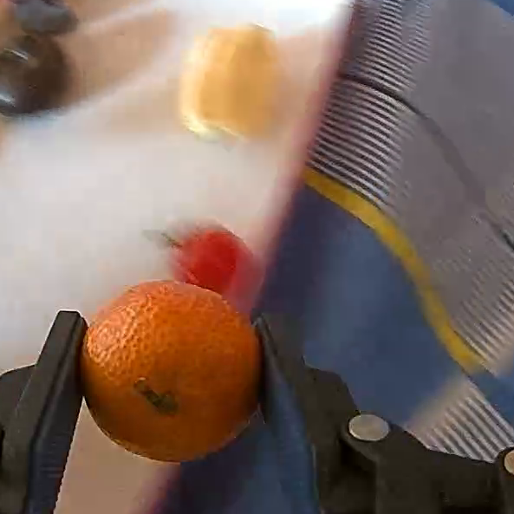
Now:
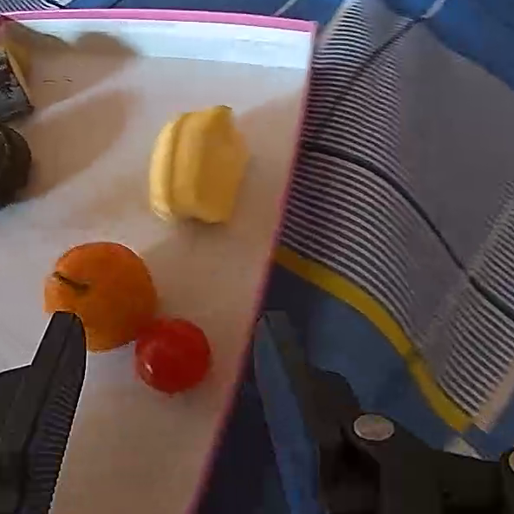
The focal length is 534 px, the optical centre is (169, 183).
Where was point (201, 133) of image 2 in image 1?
[237, 53]
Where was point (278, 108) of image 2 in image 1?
[315, 36]
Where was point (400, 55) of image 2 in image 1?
[439, 1]
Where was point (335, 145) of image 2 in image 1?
[370, 76]
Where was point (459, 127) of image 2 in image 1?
[492, 75]
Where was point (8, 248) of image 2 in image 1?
[40, 153]
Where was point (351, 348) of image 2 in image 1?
[367, 269]
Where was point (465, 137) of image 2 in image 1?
[497, 84]
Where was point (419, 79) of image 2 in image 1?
[456, 23]
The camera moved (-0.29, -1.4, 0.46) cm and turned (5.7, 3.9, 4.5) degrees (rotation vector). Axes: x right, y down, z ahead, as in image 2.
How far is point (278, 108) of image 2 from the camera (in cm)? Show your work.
Match in image 1: (315, 36)
Lens distortion: too large to triangulate
Depth by eye ≈ 24.6 cm
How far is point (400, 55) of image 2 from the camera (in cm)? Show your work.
Match in image 1: (439, 1)
Lens distortion: too large to triangulate
Depth by eye ≈ 23.8 cm
